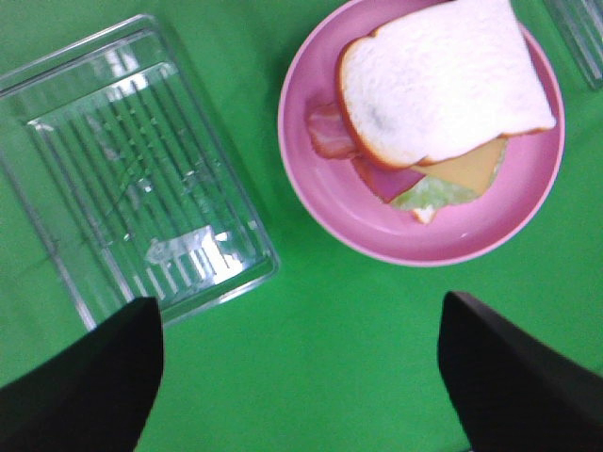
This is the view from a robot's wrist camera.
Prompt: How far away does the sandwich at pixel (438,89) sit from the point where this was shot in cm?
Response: 31 centimeters

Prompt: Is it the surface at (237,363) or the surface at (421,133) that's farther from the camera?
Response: the surface at (237,363)

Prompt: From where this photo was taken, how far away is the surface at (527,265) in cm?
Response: 37 centimeters

